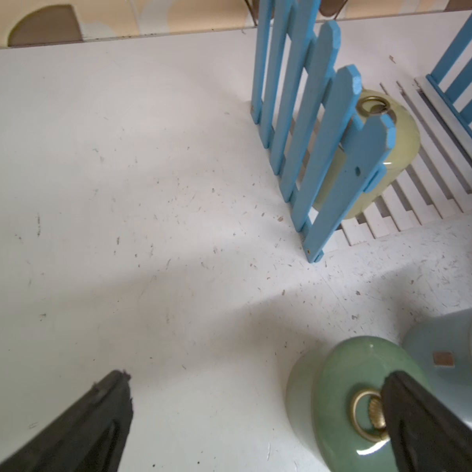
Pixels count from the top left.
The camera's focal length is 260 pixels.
How far left or right should I steer the arm to line up with the sage green canister at (337, 377)?
(1) left by 5 cm (2) right by 5 cm
=> 2
Depth to the sage green canister at (337, 377), please.
(1) 15 cm (2) 8 cm
=> 1
